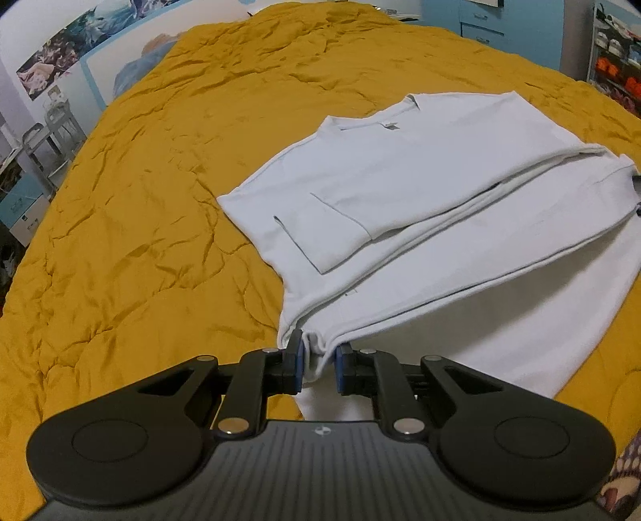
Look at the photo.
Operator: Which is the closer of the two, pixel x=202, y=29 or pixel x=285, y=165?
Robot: pixel x=285, y=165
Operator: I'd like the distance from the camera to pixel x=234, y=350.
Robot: 22.3 cm
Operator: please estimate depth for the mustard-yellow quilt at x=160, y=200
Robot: 40.5 cm
